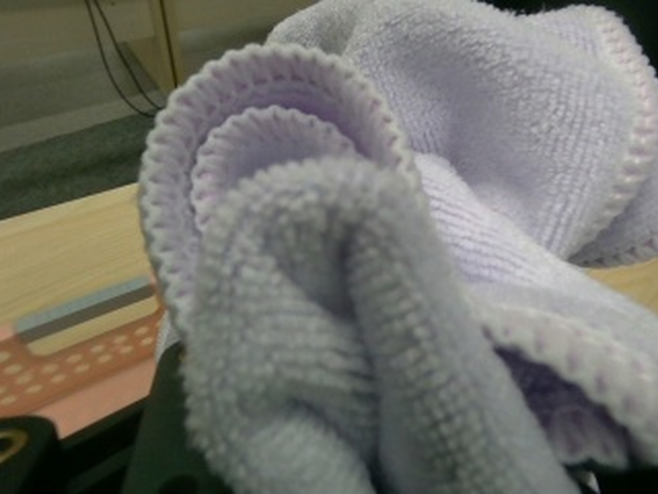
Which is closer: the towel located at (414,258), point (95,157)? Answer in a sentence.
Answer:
The nearer one is the towel located at (414,258).
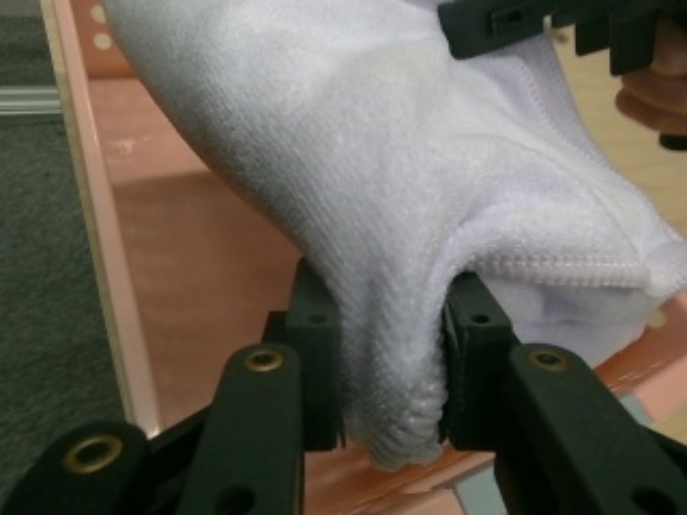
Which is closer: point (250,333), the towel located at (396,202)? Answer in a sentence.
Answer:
The nearer one is the towel located at (396,202).
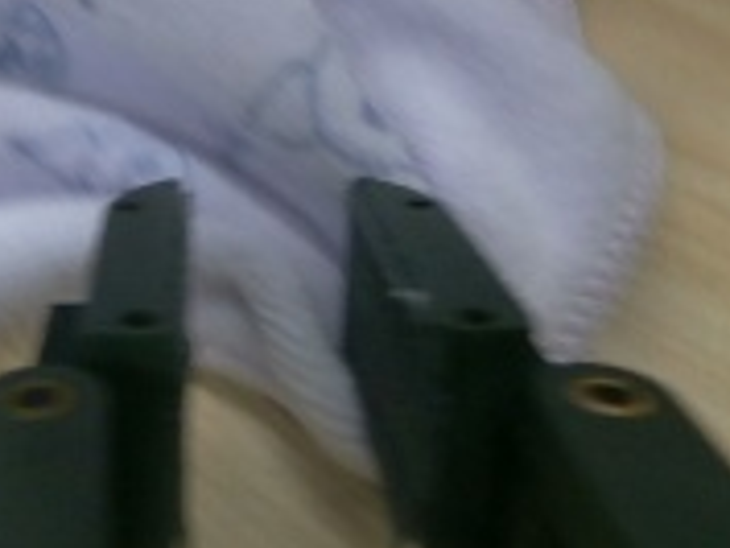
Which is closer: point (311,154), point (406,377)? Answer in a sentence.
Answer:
The nearer one is point (406,377).
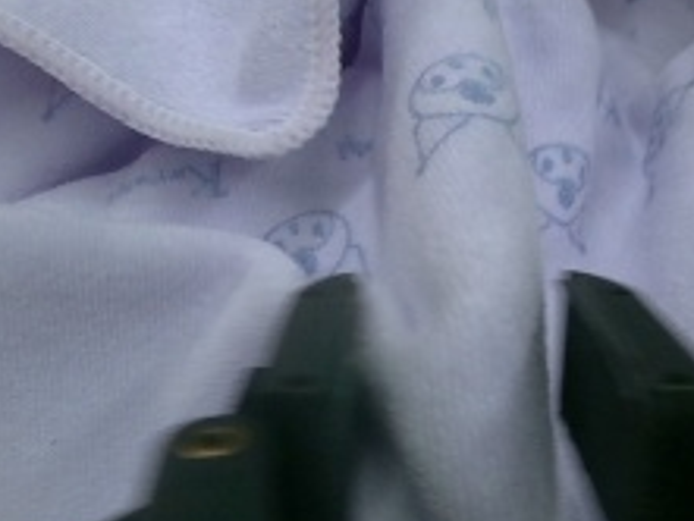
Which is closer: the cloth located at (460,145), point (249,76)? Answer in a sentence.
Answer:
The nearer one is the cloth located at (460,145).
